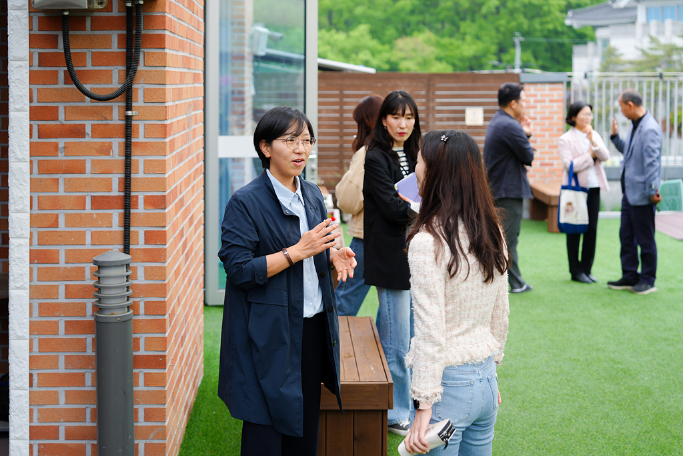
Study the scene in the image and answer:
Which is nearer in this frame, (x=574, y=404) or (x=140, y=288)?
(x=140, y=288)

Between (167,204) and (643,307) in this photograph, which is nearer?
(167,204)

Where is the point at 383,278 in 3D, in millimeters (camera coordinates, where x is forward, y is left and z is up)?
(3594, -227, -271)

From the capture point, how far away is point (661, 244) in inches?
361

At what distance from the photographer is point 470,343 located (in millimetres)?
2199

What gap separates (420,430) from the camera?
6.88ft

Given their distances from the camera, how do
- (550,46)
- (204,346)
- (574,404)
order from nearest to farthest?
(574,404), (204,346), (550,46)

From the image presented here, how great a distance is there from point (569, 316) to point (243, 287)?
448cm

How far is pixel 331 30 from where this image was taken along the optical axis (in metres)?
38.0

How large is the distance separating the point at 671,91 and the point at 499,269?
11813 millimetres

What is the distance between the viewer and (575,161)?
7.11 metres

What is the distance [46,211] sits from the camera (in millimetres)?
2734

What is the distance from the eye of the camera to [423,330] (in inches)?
82.3

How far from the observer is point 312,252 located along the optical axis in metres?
2.43

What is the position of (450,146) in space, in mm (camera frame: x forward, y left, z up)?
(2209, -359, 268)

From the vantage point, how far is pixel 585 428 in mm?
3887

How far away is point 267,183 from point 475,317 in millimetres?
926

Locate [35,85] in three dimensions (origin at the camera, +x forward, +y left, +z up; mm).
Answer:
(2672, 1218, 566)

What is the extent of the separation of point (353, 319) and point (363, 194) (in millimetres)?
858

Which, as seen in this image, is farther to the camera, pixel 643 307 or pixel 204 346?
pixel 643 307

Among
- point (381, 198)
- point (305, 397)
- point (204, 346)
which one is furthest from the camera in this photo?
point (204, 346)

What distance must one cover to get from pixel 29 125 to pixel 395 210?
1.79 m

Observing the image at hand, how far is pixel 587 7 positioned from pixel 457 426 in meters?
45.2
